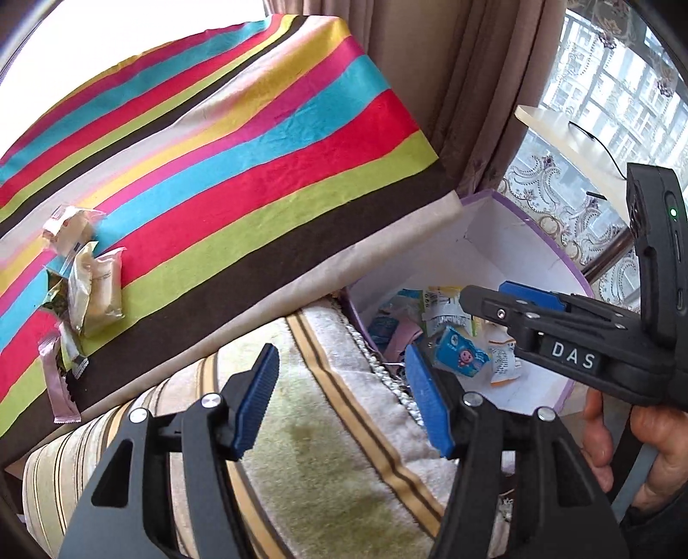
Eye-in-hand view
From where the picture was taken, the spot at x=147, y=411 is about 6 centimetres away.
From where the picture was taken, the spot at x=274, y=275 is about 20 centimetres away.
From where the picture was taken, the striped tablecloth at x=241, y=142 is about 30 centimetres away.
From where the picture was taken, the spot at x=384, y=317 is about 31 centimetres away.
From where the picture was taken, the spot at x=468, y=96 is about 58 centimetres away.
From where the picture was taken, the box at x=530, y=247 is about 34 centimetres away.
Between the striped cushion at x=310, y=452 and the spot at x=242, y=422, the one that comes first in depth is the spot at x=242, y=422.
